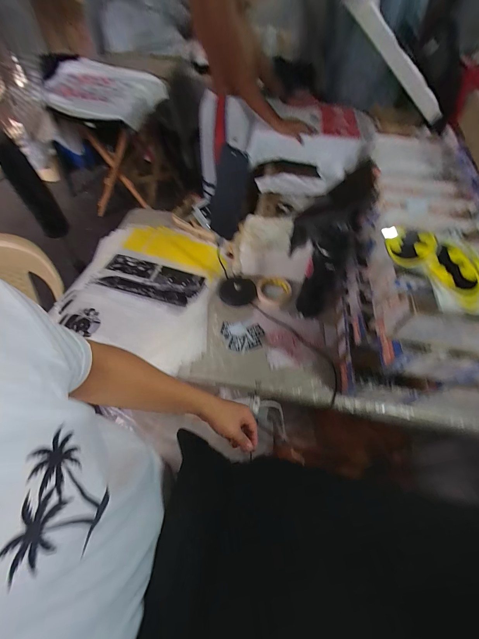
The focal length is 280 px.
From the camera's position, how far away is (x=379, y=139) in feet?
2.382

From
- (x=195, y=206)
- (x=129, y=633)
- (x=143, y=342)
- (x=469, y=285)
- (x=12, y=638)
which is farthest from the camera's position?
(x=195, y=206)

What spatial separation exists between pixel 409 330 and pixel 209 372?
43.6cm

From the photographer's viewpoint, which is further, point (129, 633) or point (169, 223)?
point (169, 223)

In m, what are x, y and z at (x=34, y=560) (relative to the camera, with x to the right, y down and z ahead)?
(-0.124, 0.146, 0.167)

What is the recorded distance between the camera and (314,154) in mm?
1304

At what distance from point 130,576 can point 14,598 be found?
19.7 centimetres

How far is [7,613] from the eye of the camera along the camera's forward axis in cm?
15.4

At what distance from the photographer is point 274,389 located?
66.1cm

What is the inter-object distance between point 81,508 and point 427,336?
472mm

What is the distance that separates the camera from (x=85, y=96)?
1667mm

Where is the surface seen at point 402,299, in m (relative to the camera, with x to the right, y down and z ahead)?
(0.253, -0.031, 0.428)

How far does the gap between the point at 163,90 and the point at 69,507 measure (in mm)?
2380

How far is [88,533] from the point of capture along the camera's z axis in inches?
8.37

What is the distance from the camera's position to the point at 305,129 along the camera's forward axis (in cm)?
134.3

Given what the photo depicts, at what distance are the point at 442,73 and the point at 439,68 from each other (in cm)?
2.6

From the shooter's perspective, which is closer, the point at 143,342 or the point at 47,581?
the point at 47,581

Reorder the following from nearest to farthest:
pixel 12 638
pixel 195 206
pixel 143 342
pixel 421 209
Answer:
1. pixel 12 638
2. pixel 421 209
3. pixel 143 342
4. pixel 195 206

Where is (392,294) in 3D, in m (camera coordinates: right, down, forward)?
(0.248, -0.040, 0.448)

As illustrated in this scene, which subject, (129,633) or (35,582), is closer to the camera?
(35,582)

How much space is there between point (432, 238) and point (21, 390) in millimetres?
572

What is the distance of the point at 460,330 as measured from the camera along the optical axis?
0.401 metres

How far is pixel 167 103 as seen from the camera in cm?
194.6
